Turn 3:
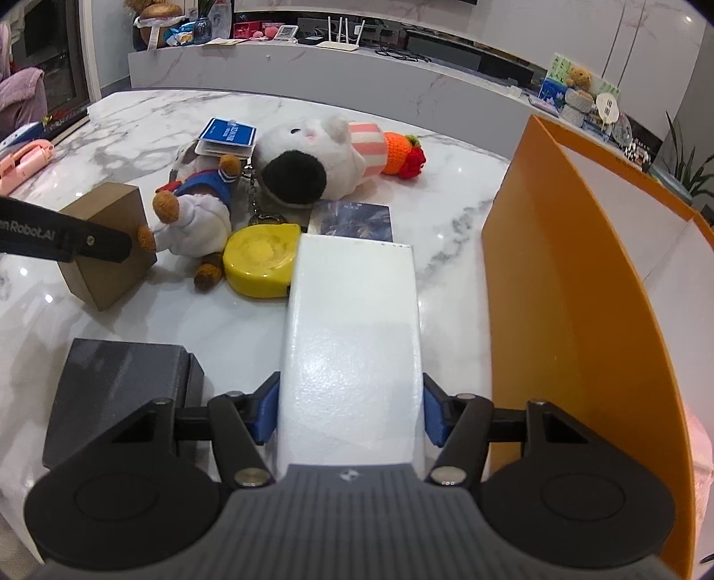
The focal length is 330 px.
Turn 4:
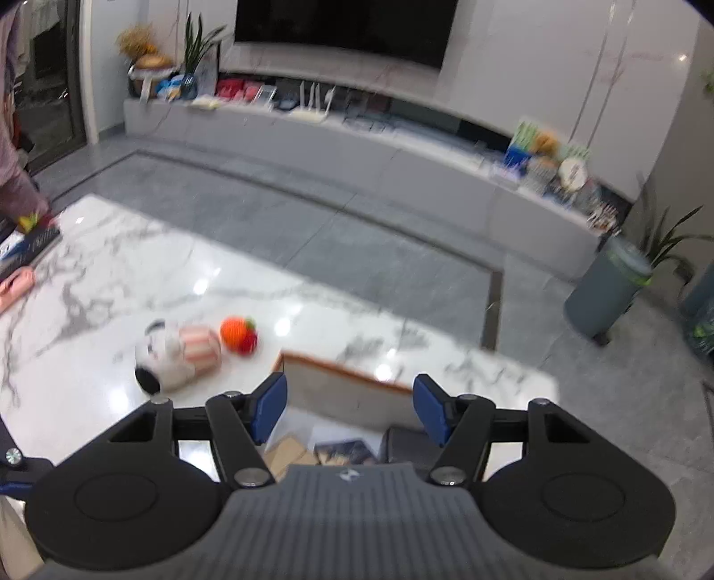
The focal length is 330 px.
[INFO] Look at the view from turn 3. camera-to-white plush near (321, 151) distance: 21.0 centimeters
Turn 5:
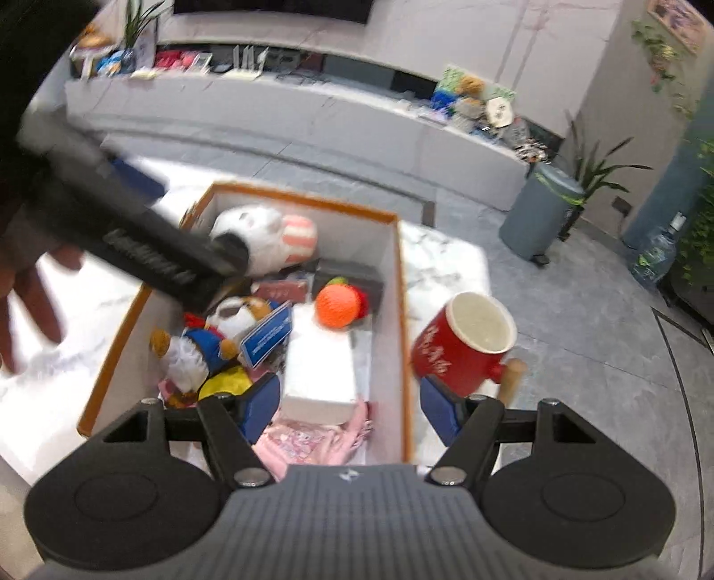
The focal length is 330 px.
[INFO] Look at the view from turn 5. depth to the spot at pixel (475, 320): 34.0 centimeters
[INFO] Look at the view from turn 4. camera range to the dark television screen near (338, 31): 122.8 centimeters
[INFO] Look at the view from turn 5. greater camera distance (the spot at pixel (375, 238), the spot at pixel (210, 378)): The spot at pixel (375, 238)
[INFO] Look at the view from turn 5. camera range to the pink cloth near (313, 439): 25.1 centimeters
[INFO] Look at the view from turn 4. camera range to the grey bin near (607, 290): 102.8 centimeters
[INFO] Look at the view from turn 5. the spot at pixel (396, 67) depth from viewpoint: 141.3 centimeters
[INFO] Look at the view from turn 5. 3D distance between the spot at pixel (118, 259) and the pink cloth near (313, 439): 20.6 centimeters
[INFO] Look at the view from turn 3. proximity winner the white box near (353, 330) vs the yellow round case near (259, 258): The white box
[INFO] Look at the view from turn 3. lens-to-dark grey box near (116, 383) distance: 12.6 centimeters
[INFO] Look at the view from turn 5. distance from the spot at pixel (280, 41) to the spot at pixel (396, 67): 66.0 centimeters
